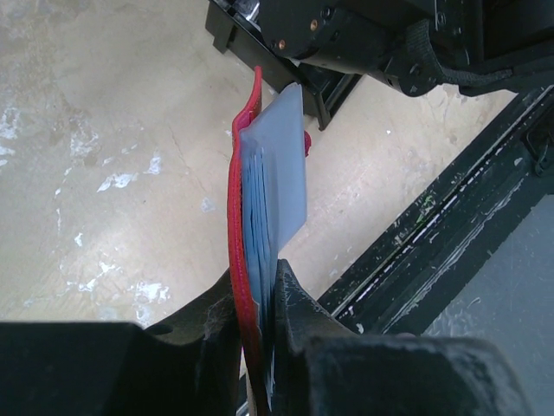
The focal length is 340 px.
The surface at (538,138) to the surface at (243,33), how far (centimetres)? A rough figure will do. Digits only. 48
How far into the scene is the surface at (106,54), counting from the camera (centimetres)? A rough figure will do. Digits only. 34
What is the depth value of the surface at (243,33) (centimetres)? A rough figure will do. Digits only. 31
